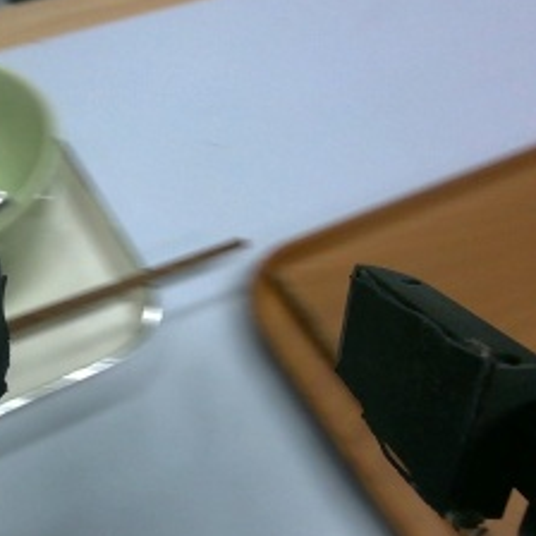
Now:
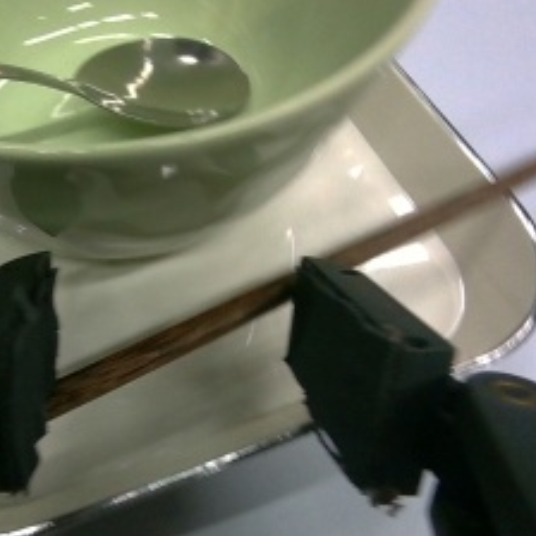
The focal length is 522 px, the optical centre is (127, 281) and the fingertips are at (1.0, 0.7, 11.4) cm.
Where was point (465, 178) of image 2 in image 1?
[128, 264]
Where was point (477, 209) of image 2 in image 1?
[135, 289]
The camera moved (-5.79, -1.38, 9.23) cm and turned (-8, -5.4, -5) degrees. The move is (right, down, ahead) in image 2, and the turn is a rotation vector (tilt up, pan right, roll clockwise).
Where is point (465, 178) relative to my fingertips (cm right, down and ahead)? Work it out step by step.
Match in image 1: (128, 264)
Lens distortion: small
Without the rotation = (128, 264) rotated by (8, 5.4, 5) degrees = (182, 192)
Parallax in x = 182 - 465 = -283 px
Pixels from centre = 182 - 127 = 55 px
Depth = (focal length · move right - pixels from centre · move ahead) / parallax = (522 · (-5.79) - 55 · 9.23) / (-283) = (-3022.38 - 507.65) / (-283) = -3530.03 / (-283) = 12.5 cm
Right of the camera = (x - centre x) · depth / focal length = (465 - 127) · 12.5 / 522 = 8.1 cm
Down from the camera = (y - centre y) · depth / focal length = (178 - 281) · 12.5 / 522 = -2.5 cm
From the fingertips = (right, down, depth) - fingertips = (8.1, -2.5, 12.5) - (1.0, 0.7, 11.4) = (7.1, -3.2, 1.1) cm
Would the fingertips close on that exact spot? no
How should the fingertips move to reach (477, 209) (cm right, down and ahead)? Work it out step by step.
Match in image 1: (135, 289)
Lens distortion: small
Without the rotation = (135, 289) rotated by (8, 5.4, 5) degrees = (187, 218)
Parallax in x = 187 - 477 = -290 px
Pixels from centre = 187 - 127 = 60 px
Depth = (focal length · move right - pixels from centre · move ahead) / parallax = (522 · (-5.79) - 60 · 9.23) / (-290) = (-3022.38 - 553.8) / (-290) = -3576.18 / (-290) = 12.3 cm
Right of the camera = (x - centre x) · depth / focal length = (477 - 127) · 12.3 / 522 = 8.2 cm
Down from the camera = (y - centre y) · depth / focal length = (209 - 281) · 12.3 / 522 = -1.7 cm
From the fingertips = (right, down, depth) - fingertips = (8.2, -1.7, 12.3) - (1.0, 0.7, 11.4) = (7.2, -2.4, 0.9) cm
Would the fingertips close on that exact spot? no
